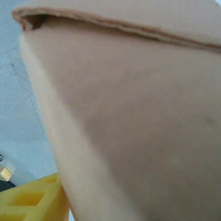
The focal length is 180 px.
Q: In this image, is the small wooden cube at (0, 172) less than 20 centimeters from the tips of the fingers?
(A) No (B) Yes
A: A
